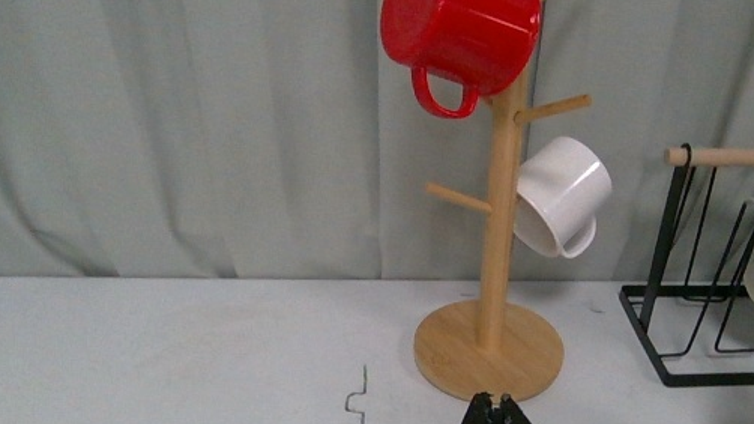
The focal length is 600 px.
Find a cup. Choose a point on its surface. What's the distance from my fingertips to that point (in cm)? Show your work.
Where the fingertips would meet: pixel (479, 399), depth ≈ 10.2 cm
Cup: pixel (458, 15), depth ≈ 32.2 cm
Ahead = object depth - fingertip depth = 32.2 - 10.2 = 22.0 cm
Right of the fingertips ≈ 0.8 cm
Down from the fingertips ≈ -16.0 cm
Straight-line distance = sqrt(ahead^2 + right^2 + down^2) = sqrt(22.0^2 + 0.8^2 + (-16.0)^2) = 27.2 cm
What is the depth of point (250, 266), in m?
0.60
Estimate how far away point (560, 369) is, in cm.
50.8
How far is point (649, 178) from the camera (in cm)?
53.7
